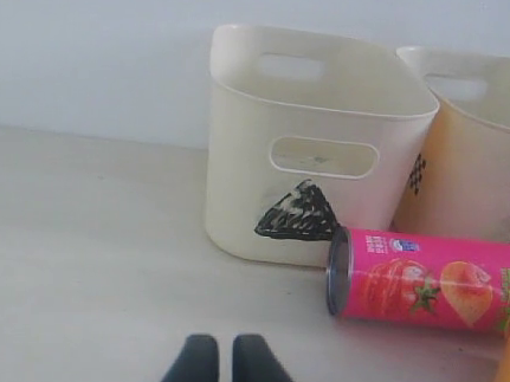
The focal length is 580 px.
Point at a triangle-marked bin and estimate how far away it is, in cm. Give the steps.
Location: (321, 118)
Edges: (210, 138), (413, 159)
Apparent span = √((413 - 210)² + (159 - 138)²) = 204 px
True span ≈ 15.5 cm
Distance = focal length · true span / apparent span = 580 · 15.5 / 204 = 44.1 cm
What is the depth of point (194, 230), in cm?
52.5
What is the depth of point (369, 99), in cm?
60.5
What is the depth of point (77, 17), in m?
0.607
